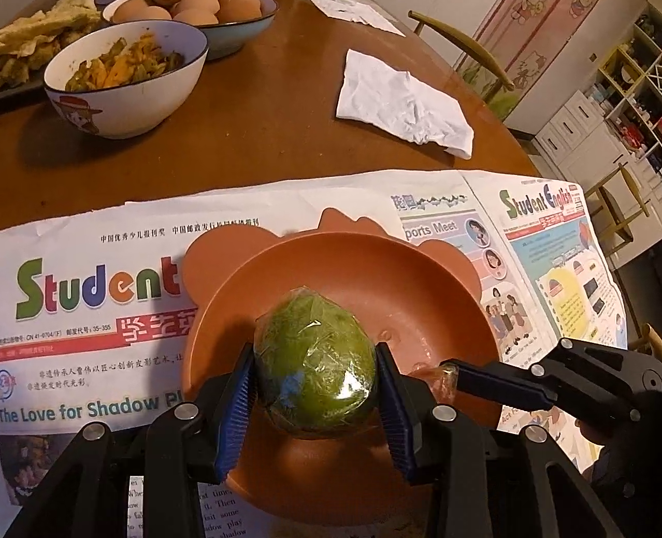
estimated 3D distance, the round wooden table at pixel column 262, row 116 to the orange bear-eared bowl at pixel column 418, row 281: 6.6 inches.
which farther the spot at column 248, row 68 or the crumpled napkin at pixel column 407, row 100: The crumpled napkin at pixel column 407, row 100.
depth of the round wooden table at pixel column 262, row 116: 8.7 inches.
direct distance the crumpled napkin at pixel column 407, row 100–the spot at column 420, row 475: 13.3 inches.
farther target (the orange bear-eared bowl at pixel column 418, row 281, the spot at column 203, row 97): The spot at column 203, row 97.
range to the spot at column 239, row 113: 8.5 inches.
